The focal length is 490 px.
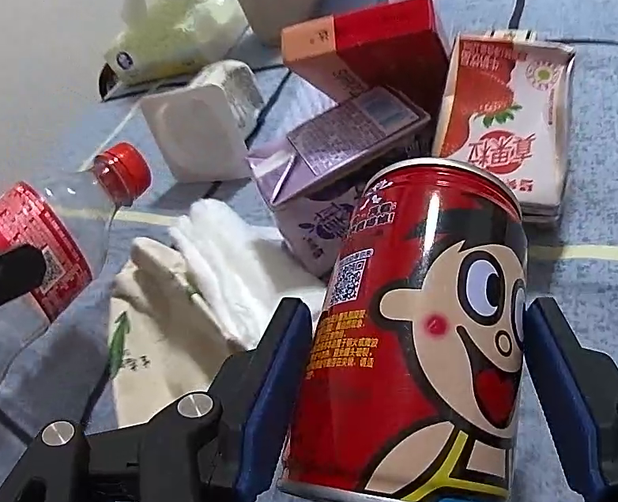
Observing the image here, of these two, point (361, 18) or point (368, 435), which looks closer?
point (368, 435)

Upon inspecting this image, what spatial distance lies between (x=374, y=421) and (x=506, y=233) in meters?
0.06

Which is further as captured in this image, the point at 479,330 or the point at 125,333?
the point at 125,333

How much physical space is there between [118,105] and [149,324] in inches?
12.27

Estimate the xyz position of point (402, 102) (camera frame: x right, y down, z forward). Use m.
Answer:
(0.036, -0.059, 0.183)

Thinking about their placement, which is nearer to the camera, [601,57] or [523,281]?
[523,281]

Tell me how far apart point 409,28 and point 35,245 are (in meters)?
0.17

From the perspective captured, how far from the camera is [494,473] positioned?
81 millimetres

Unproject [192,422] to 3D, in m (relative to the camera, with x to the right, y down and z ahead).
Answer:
(-0.021, 0.029, 0.078)

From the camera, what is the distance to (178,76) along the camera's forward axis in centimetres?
42.3

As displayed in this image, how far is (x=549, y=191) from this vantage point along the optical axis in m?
0.15

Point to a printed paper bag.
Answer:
[147, 337]

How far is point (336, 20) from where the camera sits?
0.16 m

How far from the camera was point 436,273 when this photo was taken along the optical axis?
0.10 m

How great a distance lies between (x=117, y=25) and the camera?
1351 mm

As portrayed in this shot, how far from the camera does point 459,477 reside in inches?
3.09

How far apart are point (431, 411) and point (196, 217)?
0.566 feet

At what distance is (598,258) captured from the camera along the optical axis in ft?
0.52
